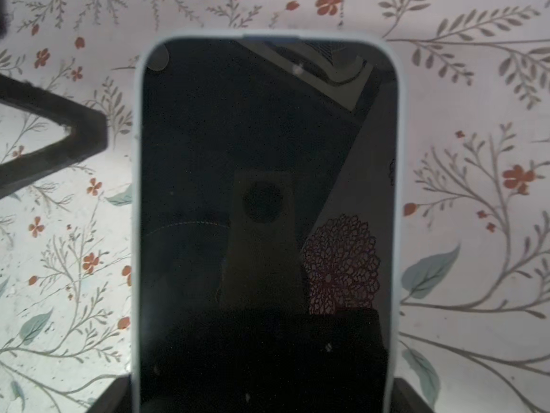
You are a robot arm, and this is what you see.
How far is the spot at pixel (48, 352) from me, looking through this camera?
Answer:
I'd estimate 20.3 cm.
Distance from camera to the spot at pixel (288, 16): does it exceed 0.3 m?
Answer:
No
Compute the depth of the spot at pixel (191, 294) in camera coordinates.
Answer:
8.4 cm.
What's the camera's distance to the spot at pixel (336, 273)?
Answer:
It's about 8.5 cm away.
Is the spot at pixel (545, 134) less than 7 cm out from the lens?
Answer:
No
